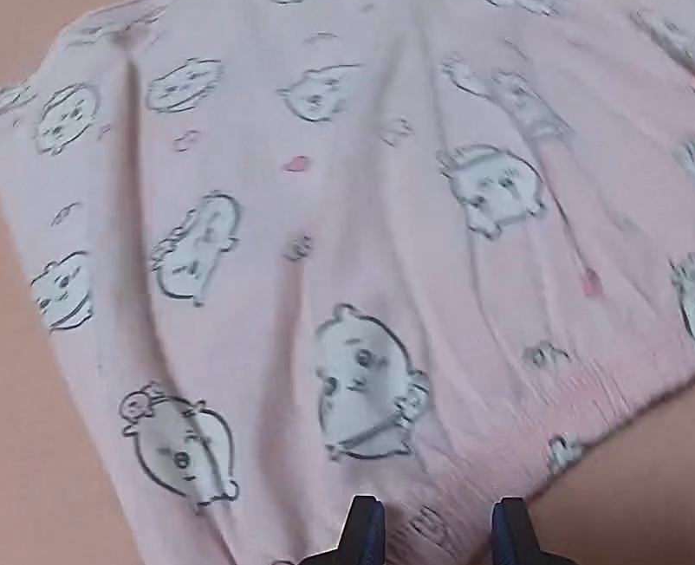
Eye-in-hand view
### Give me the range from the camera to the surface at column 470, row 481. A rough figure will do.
Depth: 5 in.

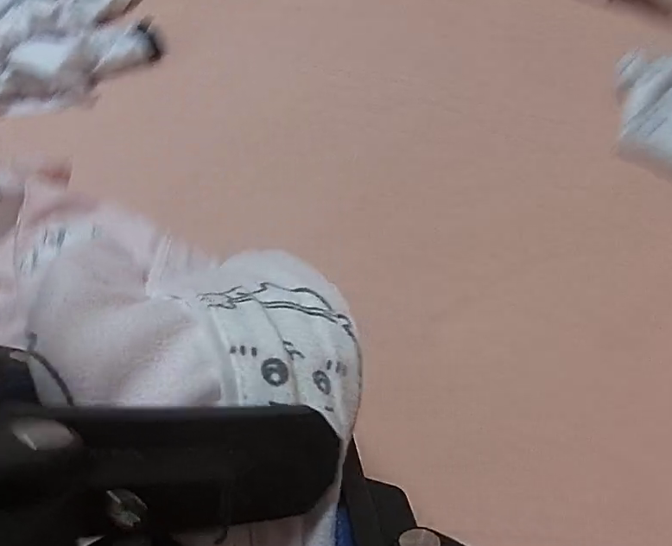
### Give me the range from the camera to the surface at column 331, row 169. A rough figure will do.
Depth: 14 in.

